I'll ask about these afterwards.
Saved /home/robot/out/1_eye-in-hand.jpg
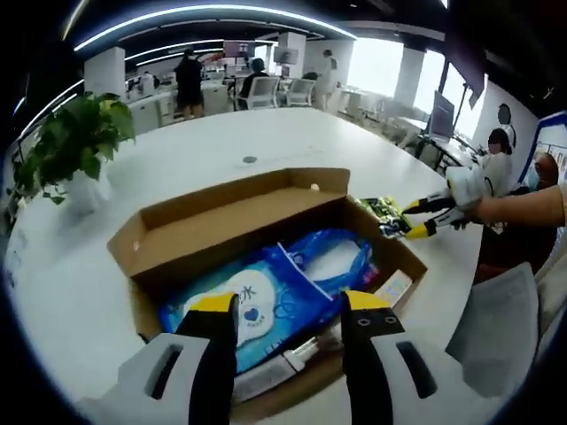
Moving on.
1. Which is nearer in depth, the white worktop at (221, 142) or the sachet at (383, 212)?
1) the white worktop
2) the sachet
2)
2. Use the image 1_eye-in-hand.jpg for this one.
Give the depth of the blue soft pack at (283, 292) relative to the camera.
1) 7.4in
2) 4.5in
1)
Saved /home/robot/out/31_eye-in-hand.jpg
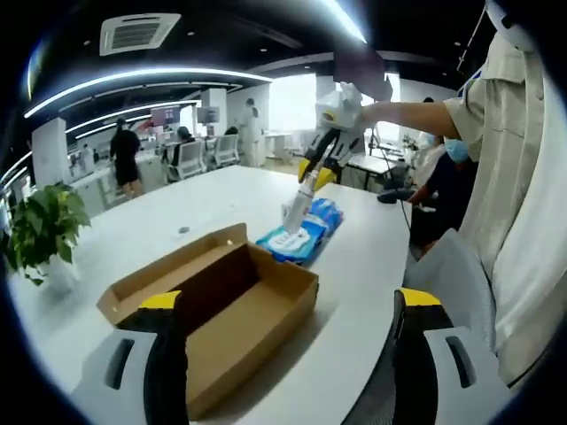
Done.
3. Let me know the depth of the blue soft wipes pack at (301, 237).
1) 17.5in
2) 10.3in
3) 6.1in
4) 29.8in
1)
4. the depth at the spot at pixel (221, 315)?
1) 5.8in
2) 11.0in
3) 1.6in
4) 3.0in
2)
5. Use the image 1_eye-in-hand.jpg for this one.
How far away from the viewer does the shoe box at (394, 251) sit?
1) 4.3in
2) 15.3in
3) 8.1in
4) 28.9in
3)
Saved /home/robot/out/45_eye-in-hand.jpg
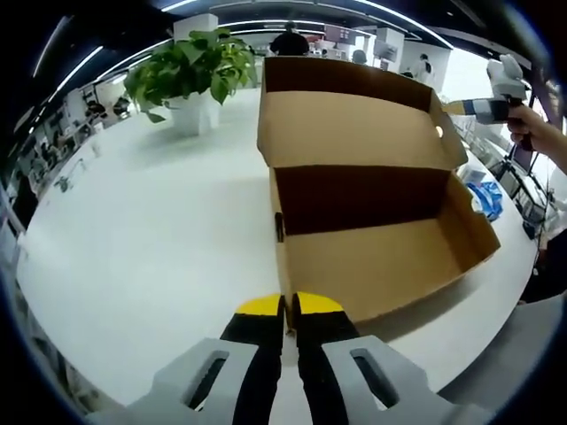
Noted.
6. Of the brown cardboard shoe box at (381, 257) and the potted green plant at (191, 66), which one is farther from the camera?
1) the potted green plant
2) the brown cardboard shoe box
1)
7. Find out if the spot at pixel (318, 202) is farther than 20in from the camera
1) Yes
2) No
2)
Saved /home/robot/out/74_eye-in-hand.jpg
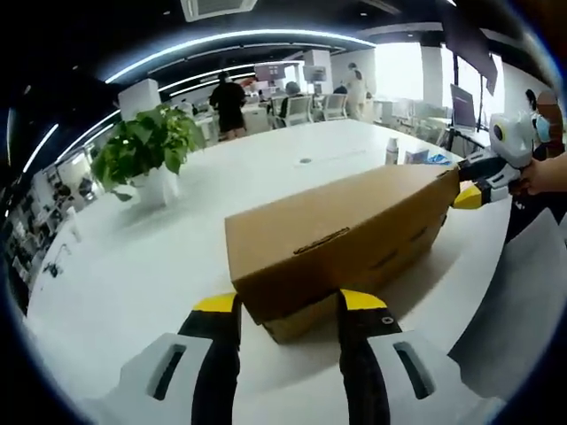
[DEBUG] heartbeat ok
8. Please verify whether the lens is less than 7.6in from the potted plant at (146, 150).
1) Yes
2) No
2)
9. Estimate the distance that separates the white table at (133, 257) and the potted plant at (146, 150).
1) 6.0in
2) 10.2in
2)
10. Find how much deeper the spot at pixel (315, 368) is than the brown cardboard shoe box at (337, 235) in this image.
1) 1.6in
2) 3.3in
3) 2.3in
1)
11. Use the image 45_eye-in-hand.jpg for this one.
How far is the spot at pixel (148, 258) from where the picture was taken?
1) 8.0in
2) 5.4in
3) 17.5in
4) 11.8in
1)
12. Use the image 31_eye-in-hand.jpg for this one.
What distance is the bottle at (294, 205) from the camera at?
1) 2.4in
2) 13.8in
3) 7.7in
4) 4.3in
2)
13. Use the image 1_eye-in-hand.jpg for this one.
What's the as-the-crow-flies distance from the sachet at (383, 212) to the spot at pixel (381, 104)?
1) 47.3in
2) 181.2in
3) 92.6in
2)
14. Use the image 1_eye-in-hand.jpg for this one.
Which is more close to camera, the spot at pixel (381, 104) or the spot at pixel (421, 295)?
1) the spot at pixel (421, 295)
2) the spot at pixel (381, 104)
1)
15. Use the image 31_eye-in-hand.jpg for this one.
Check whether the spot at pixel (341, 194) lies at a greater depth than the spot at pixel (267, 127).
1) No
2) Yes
1)
